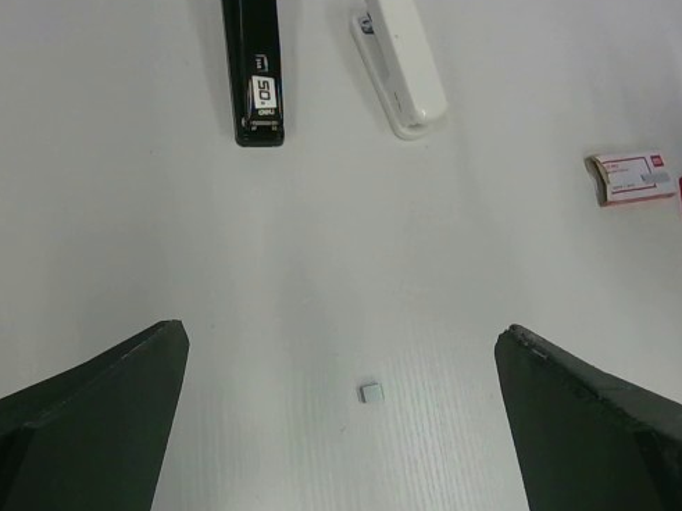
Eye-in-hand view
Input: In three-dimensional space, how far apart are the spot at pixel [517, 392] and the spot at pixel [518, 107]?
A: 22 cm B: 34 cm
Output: B: 34 cm
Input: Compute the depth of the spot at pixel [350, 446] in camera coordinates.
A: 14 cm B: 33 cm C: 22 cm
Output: B: 33 cm
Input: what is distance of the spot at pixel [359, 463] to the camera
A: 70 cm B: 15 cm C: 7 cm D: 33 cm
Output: D: 33 cm
